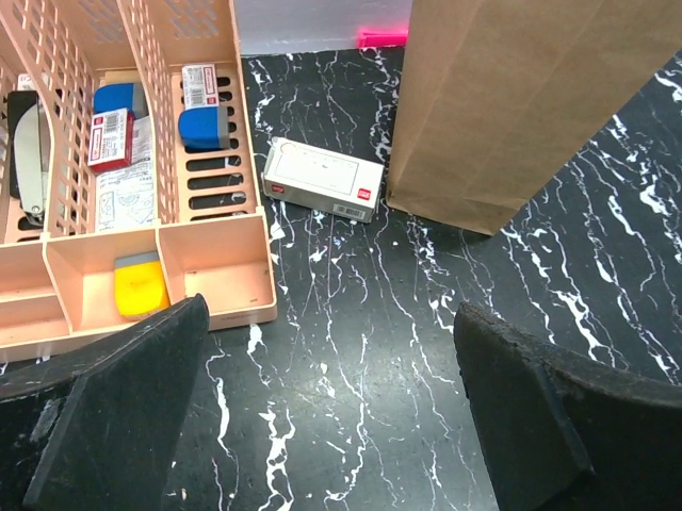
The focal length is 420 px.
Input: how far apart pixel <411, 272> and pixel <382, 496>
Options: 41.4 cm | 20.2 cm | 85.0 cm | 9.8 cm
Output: 20.2 cm
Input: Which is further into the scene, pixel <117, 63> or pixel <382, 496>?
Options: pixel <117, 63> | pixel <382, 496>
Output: pixel <117, 63>
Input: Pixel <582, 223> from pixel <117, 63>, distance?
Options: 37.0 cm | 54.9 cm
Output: 54.9 cm
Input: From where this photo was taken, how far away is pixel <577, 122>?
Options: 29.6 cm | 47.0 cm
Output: 29.6 cm
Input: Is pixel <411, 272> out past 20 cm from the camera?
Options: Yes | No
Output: Yes
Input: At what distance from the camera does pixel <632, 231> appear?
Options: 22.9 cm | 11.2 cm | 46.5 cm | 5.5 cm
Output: 46.5 cm
